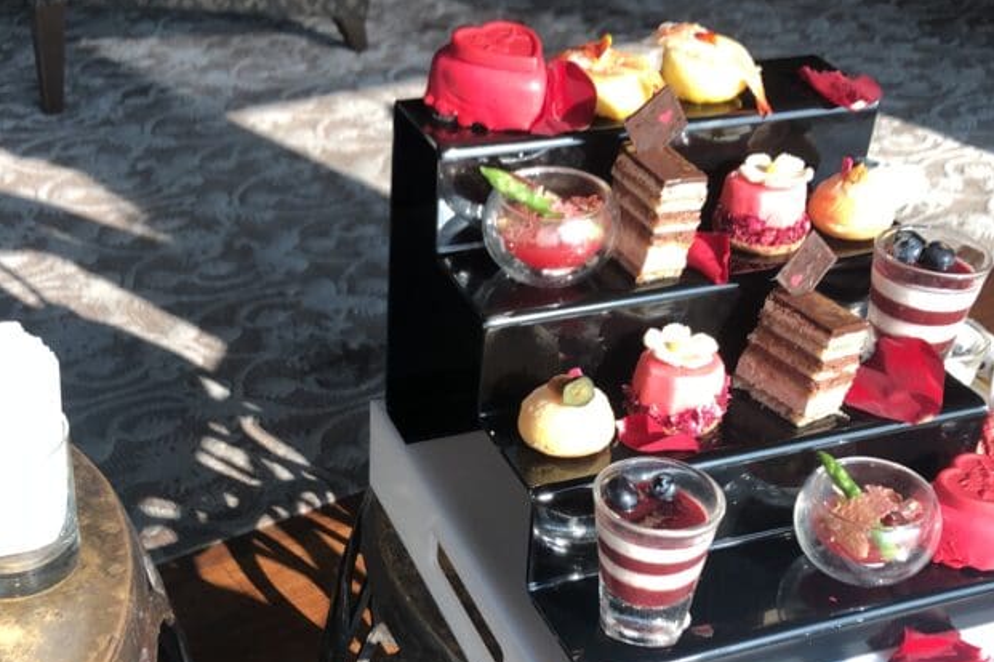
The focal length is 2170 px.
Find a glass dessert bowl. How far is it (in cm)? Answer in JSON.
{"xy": [868, 522], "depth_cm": 85.9}
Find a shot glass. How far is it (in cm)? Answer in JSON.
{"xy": [653, 546], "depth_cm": 81.3}
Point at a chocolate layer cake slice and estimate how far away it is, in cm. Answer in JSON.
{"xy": [802, 357], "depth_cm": 89.0}
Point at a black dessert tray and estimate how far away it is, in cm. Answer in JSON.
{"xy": [753, 565], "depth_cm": 89.9}
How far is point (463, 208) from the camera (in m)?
0.95
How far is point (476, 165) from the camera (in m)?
0.94
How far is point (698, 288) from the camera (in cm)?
92.7
